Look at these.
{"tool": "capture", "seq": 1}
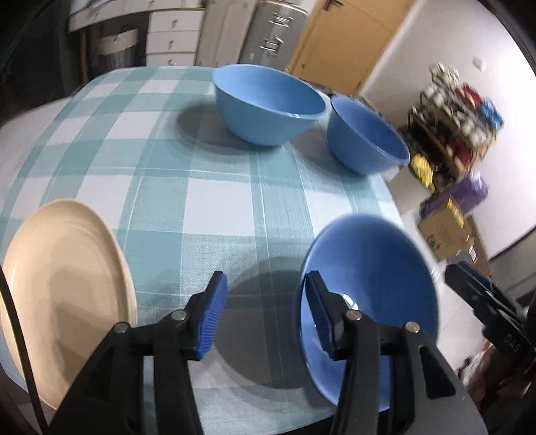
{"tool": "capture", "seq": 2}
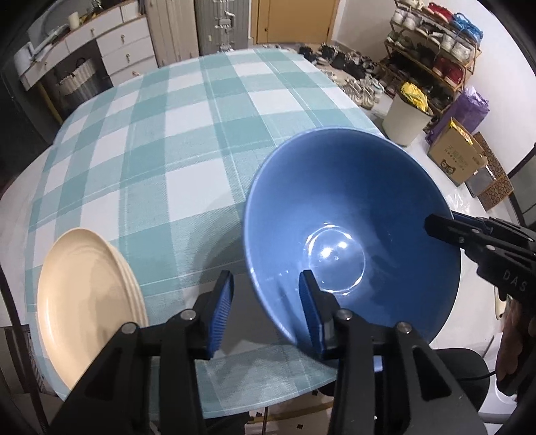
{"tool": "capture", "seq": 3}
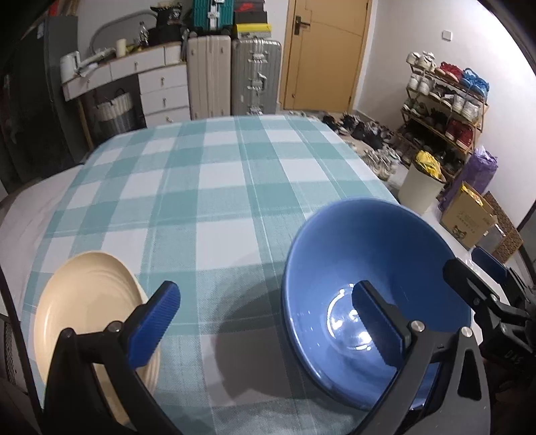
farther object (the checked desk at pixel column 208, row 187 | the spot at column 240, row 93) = The spot at column 240, row 93
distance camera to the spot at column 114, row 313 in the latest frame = 16.2 centimeters
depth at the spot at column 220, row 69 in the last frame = 107.8 centimeters
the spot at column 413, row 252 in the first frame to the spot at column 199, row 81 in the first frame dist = 49.5 centimeters
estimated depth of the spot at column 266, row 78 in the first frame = 28.8 centimeters
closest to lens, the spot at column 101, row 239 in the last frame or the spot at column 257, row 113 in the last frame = The spot at column 101, row 239 in the last frame
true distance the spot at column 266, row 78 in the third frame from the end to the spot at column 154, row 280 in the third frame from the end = 34.1 centimeters
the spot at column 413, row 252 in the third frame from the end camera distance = 17.4 centimeters
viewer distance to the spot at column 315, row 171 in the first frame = 30.5 centimeters
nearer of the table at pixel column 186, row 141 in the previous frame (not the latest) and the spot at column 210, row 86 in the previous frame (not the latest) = The table at pixel column 186, row 141 in the previous frame (not the latest)
